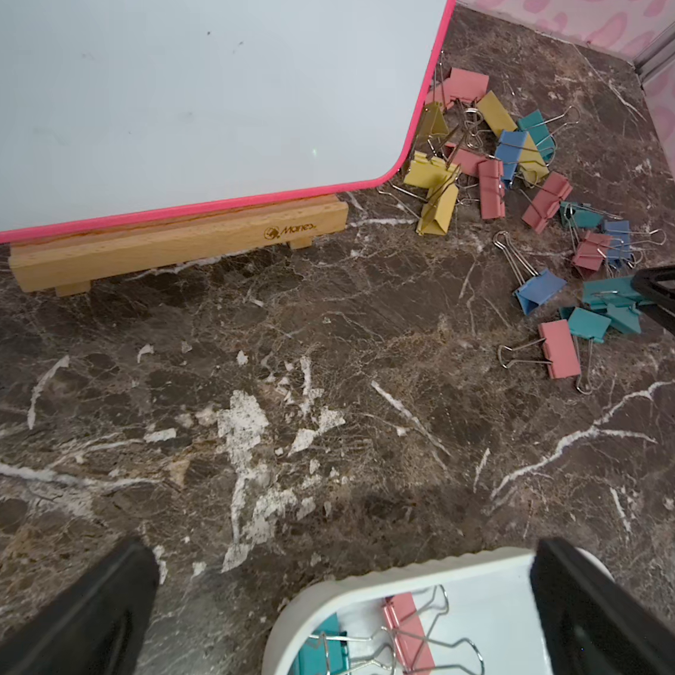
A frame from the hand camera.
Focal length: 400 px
Tell me the distance from the viewpoint to the wooden stand at (61,263). I need it in inches. Return JSON.
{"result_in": 7.9}
How far does the hand have to reach forward to get level with the yellow clip at (438,208), in inches? Return JSON.
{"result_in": 11.7}
What horizontal-and-vertical displacement aligns the gripper with the wooden stand at (61,263), in inches? Return JSON. Count right and down as positive.
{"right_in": -5.6, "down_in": -1.0}
